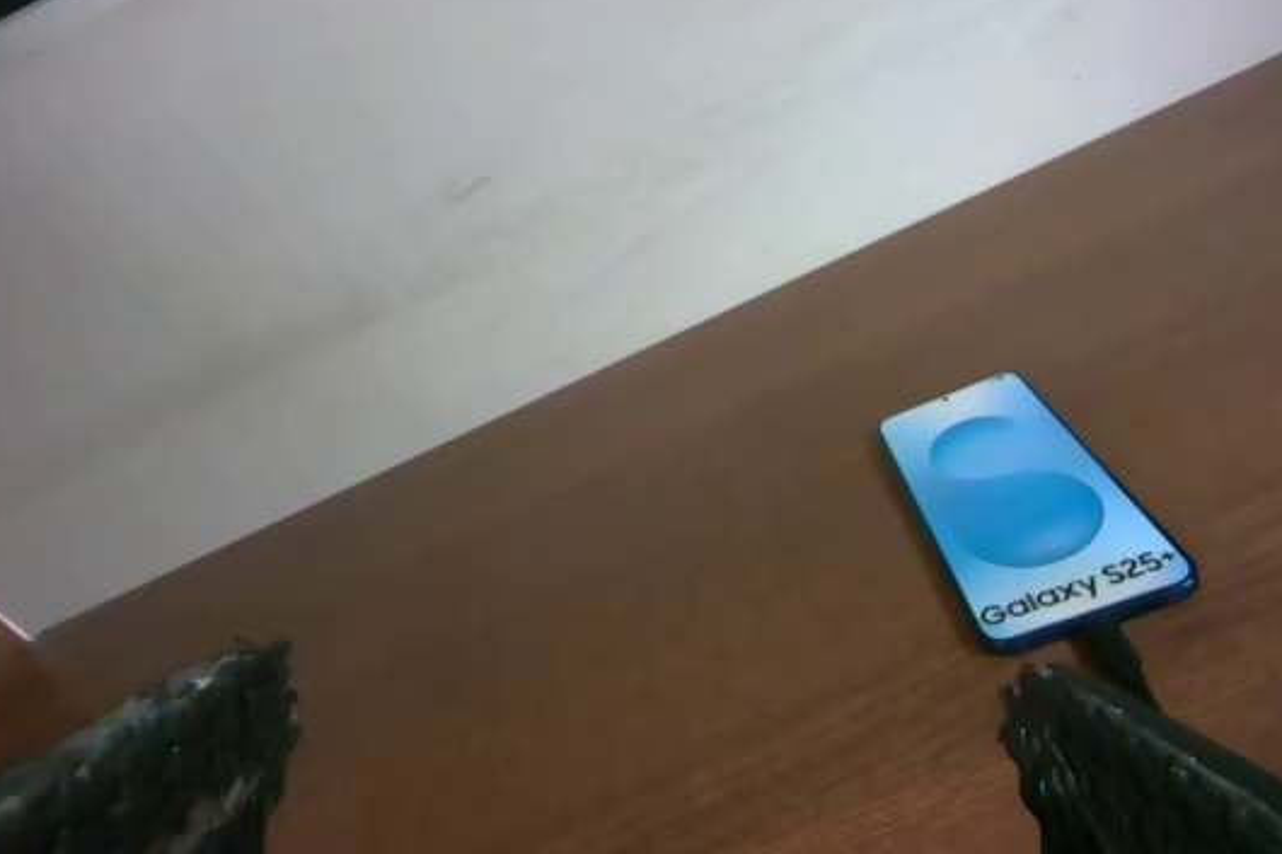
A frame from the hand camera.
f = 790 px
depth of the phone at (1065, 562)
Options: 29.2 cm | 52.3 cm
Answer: 29.2 cm
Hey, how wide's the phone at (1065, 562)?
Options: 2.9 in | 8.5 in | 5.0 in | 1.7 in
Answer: 2.9 in
